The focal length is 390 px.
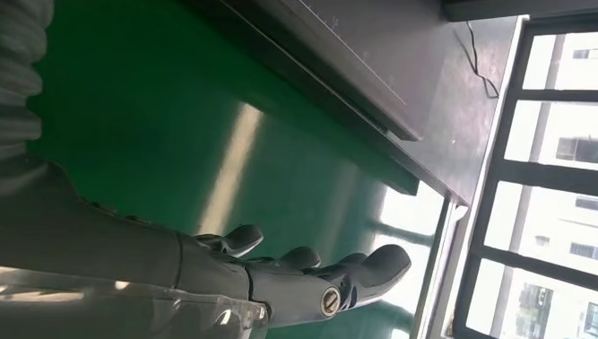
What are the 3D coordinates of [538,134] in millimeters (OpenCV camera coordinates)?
(1167, -172, 1847)

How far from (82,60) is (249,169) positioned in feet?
0.509

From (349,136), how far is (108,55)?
261 mm

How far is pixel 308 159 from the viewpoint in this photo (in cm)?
39.5

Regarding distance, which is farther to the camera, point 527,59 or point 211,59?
point 527,59

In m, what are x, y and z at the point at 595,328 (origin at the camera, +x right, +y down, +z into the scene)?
(1.188, 0.637, 1.529)

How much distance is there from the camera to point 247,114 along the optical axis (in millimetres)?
332

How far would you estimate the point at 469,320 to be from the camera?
178.8 cm

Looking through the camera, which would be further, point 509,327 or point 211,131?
point 509,327

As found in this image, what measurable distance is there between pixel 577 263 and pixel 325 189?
1.705 metres

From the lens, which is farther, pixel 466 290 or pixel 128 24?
pixel 466 290

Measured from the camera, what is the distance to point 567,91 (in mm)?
1798

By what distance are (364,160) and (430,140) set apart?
3.48 inches

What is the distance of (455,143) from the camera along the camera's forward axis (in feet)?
1.721

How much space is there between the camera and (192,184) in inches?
12.02

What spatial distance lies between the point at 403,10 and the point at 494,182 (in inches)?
69.95

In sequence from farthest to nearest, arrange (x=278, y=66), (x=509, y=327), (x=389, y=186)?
1. (x=509, y=327)
2. (x=389, y=186)
3. (x=278, y=66)

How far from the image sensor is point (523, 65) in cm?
194.6

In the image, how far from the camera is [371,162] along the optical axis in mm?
472

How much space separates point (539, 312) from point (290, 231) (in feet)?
5.643

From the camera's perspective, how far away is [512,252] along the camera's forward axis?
1.743 meters

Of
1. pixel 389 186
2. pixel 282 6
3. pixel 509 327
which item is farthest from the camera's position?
pixel 509 327

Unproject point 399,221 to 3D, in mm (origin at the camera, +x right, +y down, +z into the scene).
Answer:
(142, 74, 543)
